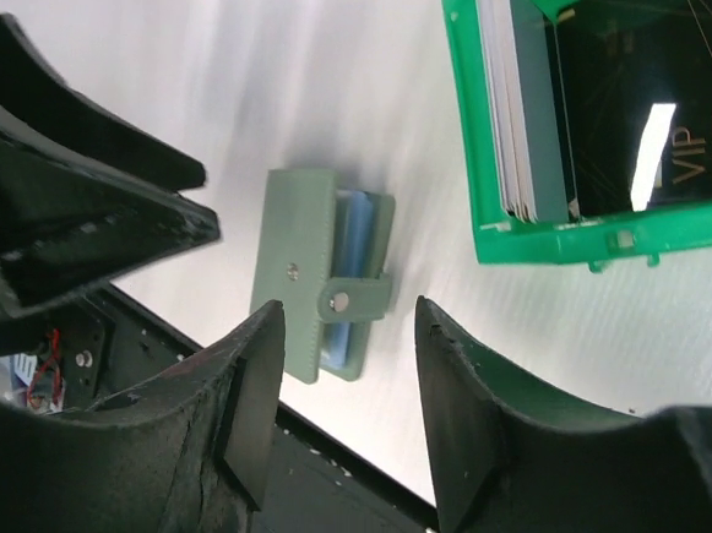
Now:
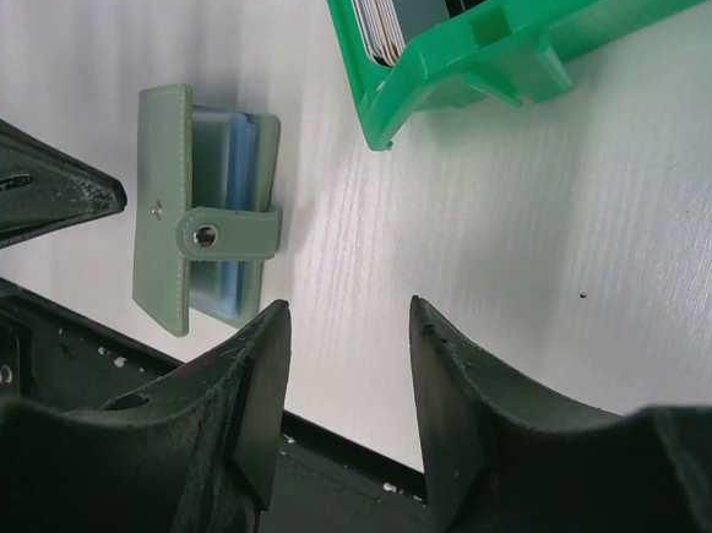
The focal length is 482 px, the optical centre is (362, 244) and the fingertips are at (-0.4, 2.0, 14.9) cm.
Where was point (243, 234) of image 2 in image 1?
[364, 299]
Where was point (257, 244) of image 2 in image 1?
[374, 307]
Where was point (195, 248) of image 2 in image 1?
[331, 312]
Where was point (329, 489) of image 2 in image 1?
[374, 523]
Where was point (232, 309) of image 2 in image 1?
[341, 361]
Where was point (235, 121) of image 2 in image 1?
[356, 198]
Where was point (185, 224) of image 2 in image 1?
[325, 293]
